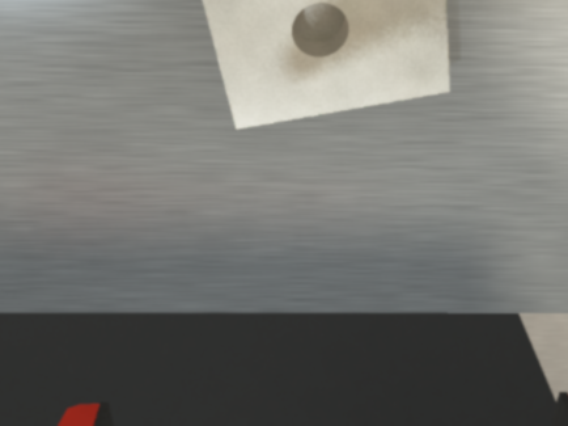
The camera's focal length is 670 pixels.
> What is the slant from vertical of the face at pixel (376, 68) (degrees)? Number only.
90
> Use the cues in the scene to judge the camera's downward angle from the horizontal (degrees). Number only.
52
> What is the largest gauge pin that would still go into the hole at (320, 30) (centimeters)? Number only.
1.7
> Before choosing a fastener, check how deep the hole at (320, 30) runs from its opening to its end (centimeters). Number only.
1.2
